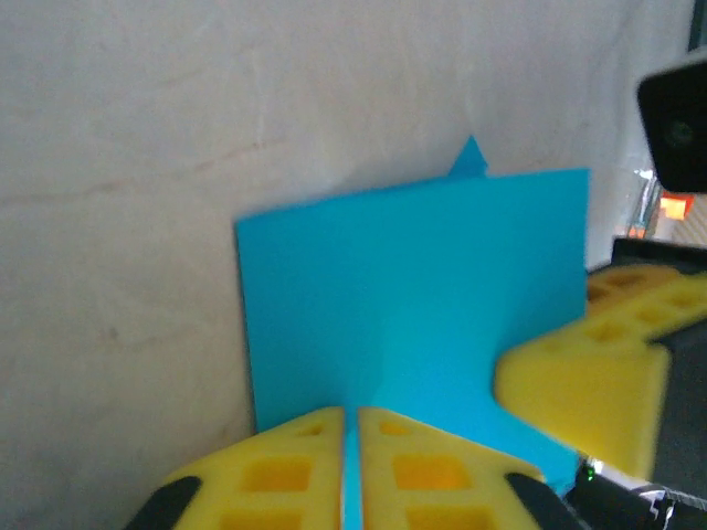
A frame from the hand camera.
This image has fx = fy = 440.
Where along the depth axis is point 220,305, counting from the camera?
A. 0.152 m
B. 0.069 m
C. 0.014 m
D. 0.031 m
B
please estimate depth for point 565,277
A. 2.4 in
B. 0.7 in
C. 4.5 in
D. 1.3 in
C
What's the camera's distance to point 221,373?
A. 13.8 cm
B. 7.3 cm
B
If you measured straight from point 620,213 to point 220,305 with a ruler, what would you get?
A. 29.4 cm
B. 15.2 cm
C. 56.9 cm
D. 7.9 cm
A
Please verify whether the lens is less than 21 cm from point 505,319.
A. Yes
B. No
A
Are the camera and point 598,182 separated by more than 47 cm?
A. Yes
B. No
B
